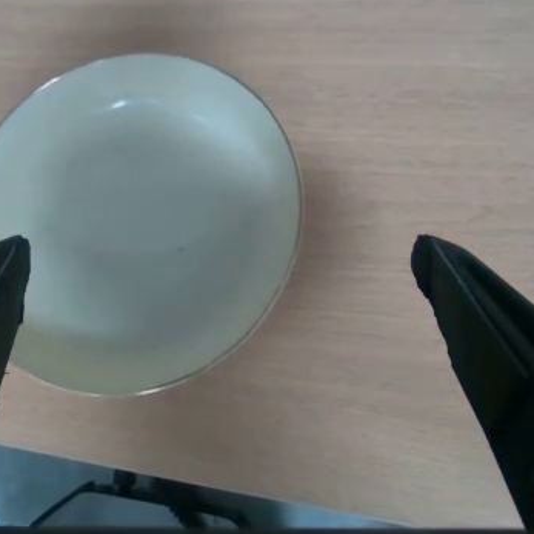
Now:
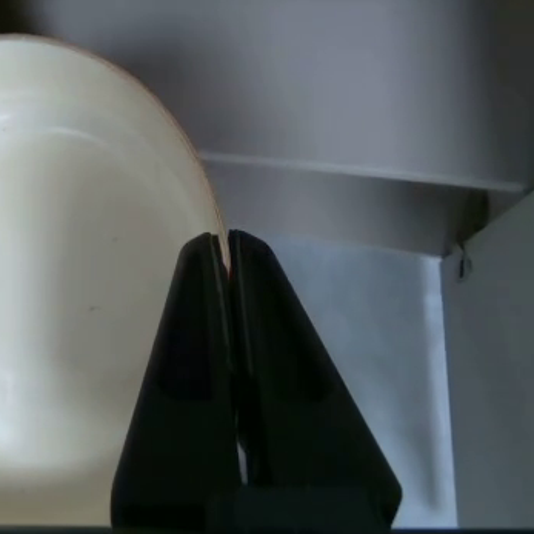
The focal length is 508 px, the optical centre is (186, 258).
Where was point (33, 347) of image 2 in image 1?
out of view
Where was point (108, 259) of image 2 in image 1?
out of view
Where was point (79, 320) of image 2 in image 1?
out of view
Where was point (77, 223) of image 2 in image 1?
out of view
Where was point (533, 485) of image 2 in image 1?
out of view
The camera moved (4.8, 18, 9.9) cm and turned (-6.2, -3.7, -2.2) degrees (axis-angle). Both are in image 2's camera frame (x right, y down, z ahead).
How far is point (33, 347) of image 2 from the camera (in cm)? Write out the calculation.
Same point in image 1: out of view, so can't triangulate
Depth ≈ 16.7 cm
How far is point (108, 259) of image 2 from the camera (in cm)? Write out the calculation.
Same point in image 1: out of view, so can't triangulate
Depth ≈ 16.1 cm
